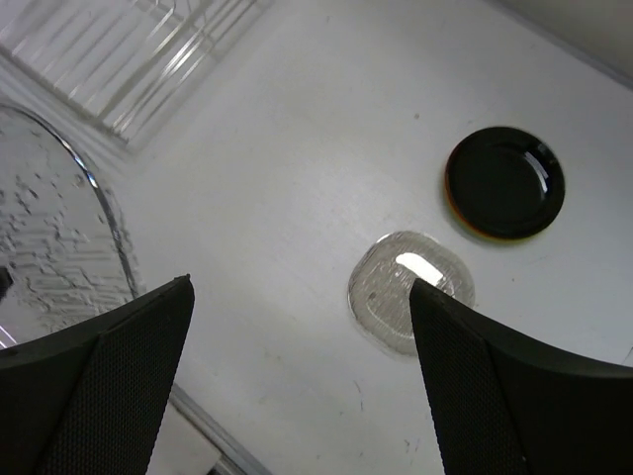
Looking at the black plate at (504,175) and the dish rack at (122,61), the one further back is the dish rack.
The true width of the black plate at (504,175) is 151 mm.
